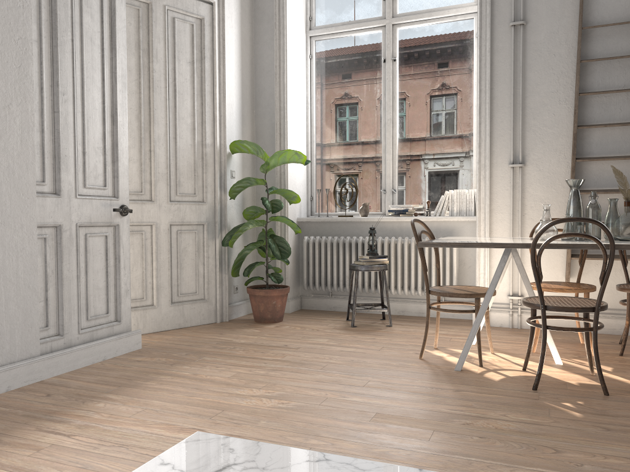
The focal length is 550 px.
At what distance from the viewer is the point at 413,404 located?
2.69 meters

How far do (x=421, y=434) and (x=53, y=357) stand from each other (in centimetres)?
218

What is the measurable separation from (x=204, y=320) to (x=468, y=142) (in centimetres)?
295

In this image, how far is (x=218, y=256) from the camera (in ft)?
15.9

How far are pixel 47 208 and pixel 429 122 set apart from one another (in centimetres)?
354

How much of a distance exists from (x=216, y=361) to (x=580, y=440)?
2.17m

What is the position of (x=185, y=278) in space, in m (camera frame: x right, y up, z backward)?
(-1.11, -0.33, -4.67)

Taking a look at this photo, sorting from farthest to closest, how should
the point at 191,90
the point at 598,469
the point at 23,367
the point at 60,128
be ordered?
the point at 191,90 → the point at 60,128 → the point at 23,367 → the point at 598,469

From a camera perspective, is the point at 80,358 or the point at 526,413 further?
the point at 80,358

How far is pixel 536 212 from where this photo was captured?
449 cm

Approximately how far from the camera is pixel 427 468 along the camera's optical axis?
200cm

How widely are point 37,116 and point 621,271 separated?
14.0 ft

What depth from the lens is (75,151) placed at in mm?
3392

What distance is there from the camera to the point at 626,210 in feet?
10.5

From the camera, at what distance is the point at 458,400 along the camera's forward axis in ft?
9.00

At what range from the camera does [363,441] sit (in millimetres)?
2238

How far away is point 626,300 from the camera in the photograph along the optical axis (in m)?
3.85

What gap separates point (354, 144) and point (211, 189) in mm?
1625

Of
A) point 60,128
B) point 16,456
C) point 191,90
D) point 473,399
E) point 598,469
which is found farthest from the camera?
point 191,90

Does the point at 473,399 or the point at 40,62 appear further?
the point at 40,62

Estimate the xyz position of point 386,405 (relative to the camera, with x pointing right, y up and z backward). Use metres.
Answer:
(0.35, -0.81, -2.68)

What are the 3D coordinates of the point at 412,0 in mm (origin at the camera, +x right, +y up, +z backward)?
(952, 2343, -5325)

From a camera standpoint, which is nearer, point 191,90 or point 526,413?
point 526,413
